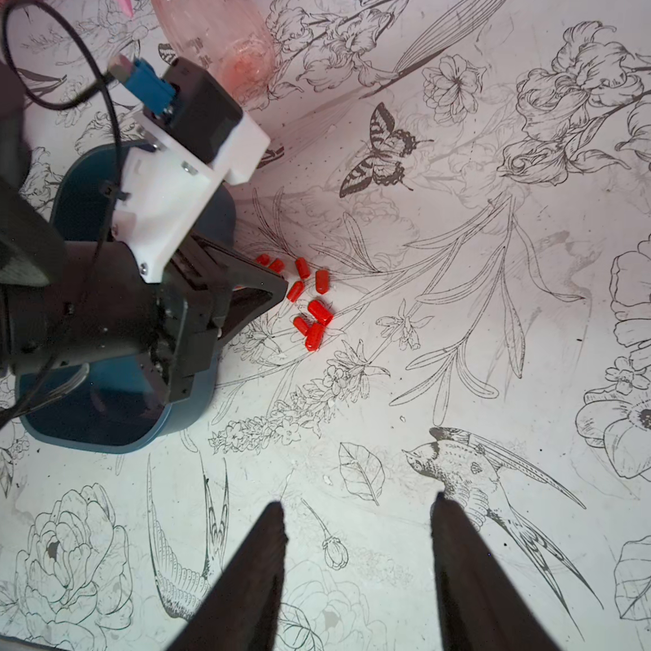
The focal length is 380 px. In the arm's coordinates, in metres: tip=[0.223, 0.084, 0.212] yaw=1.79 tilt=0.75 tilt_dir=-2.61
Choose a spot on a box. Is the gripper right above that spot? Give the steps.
Box: pixel (109, 414)
Where the gripper would land: (436, 446)
Error right in the picture: about -0.301 m
Error up in the picture: about 0.016 m
Picture right, in the arm's axes = (cos(yaw), sin(yaw)) = (cos(1.79), sin(1.79)) = (-0.217, 0.976)
Picture up, in the arm's axes = (-sin(yaw), cos(yaw)) = (-0.976, -0.217)
Move = error right * picture right + error up * picture up = -0.301 * (-0.217, 0.976) + 0.016 * (-0.976, -0.217) = (0.050, -0.297) m
New position = tip + move = (0.223, 0.084) + (0.050, -0.297) = (0.273, -0.213) m
Distance to move = sqrt(0.050^2 + (-0.297)^2) = 0.301 m
Lined up (within 0.02 m)? 0.301 >= 0.02, so no
